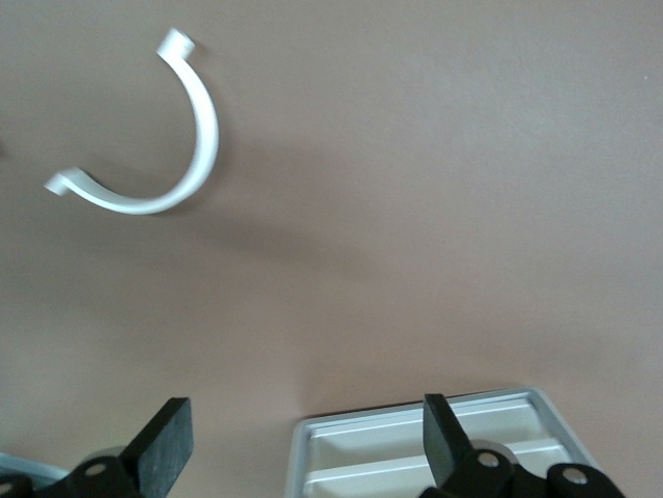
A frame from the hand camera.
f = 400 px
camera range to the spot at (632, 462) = 49 cm
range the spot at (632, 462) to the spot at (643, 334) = 18 cm
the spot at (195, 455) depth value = 51 cm
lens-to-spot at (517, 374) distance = 45 cm
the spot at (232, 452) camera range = 50 cm
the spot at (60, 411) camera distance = 49 cm
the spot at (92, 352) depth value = 46 cm
